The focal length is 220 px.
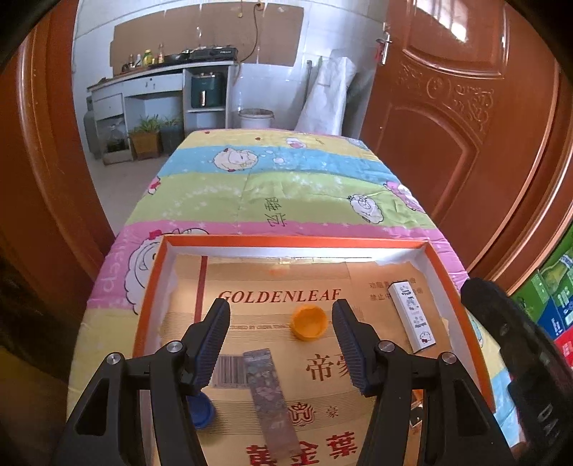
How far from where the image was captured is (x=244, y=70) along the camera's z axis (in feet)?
4.748

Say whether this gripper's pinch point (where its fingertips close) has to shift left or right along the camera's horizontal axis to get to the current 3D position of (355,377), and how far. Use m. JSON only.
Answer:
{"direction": "right", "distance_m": 0.028}

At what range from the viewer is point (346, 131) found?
1.340 m

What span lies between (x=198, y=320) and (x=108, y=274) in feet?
0.413

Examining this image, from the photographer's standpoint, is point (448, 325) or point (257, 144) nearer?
point (448, 325)

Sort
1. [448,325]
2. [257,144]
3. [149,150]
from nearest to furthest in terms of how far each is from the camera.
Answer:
[448,325]
[257,144]
[149,150]

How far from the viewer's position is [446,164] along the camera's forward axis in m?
0.528

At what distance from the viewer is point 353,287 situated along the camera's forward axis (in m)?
0.212

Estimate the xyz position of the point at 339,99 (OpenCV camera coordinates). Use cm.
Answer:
(36.4, -94.1, 116.7)

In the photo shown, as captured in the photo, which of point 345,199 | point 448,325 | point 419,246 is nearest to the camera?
point 448,325

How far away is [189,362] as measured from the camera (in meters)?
0.069

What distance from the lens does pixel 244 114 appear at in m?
1.530

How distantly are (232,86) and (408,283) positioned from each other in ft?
5.692

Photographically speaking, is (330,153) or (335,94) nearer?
(330,153)

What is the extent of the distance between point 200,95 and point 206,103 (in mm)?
79

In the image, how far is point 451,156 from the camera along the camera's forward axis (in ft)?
1.636

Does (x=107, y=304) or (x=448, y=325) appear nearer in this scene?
(x=107, y=304)

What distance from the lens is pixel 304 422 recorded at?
0.392 ft

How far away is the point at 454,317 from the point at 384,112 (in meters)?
0.936

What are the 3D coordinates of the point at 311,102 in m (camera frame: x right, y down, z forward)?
(0.189, -0.971, 1.271)

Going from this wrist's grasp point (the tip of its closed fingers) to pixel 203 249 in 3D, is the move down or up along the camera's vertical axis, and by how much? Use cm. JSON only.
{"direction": "up", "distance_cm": 3.1}

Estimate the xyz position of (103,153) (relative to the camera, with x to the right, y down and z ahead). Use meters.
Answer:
(-1.597, -0.812, 1.344)

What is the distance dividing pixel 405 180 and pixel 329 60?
1049mm

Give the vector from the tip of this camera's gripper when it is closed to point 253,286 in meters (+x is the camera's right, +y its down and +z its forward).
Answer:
(-0.028, 0.003, 0.070)

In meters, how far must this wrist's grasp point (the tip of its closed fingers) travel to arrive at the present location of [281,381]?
0.068

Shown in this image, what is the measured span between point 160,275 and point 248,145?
0.366 meters

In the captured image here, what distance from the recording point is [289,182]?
0.342 metres
